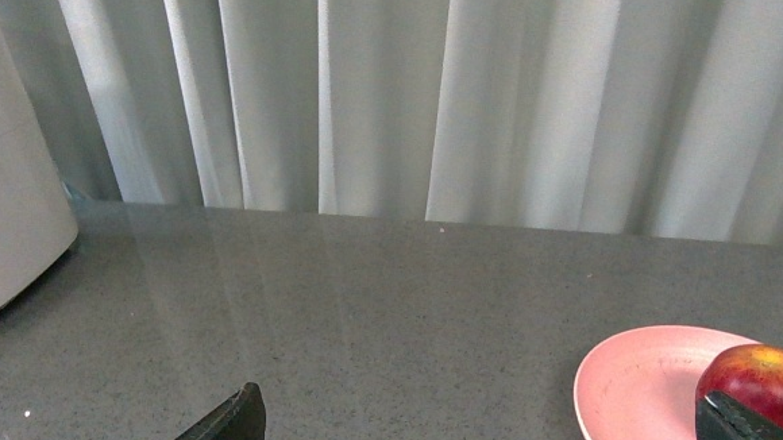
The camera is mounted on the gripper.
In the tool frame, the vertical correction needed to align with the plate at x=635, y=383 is 22.4 cm down.
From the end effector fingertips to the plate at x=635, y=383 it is 39.5 cm.
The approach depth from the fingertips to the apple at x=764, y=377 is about 20.4 cm.
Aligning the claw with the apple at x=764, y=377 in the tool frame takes 21.9 cm to the right and 15.8 cm down.
